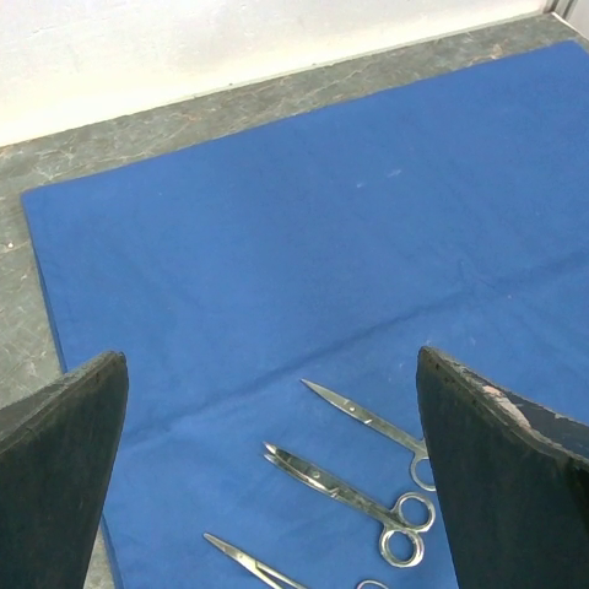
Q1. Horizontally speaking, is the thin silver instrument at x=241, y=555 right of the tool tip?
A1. No

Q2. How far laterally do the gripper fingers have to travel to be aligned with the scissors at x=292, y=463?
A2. Right: 1.4cm

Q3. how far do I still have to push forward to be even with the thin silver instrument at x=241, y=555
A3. About 1.5cm

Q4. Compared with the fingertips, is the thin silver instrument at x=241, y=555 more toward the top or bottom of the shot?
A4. Bottom

